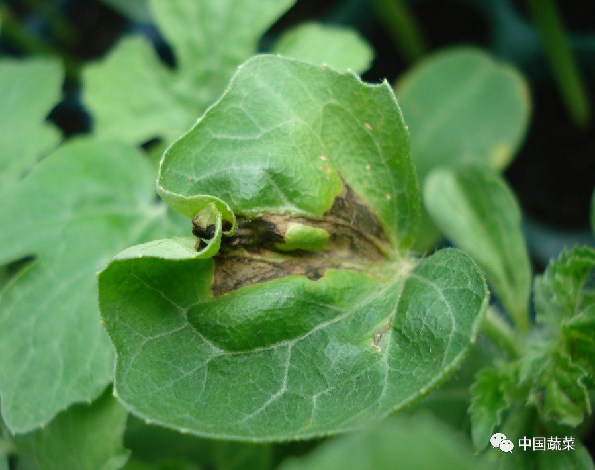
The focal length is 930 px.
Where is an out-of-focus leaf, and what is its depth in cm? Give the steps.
Position in the image: (462, 115)
Edges: (418, 248), (482, 51)
Apparent span = √((482 − 418)² + (248 − 51)²) = 207 px
True span ≈ 3.6 cm
Depth = focal length × true span / apparent span = 930 × 3.6 / 207 = 16.2 cm
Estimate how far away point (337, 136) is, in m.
0.106
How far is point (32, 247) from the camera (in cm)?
12.6
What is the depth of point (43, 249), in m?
0.126
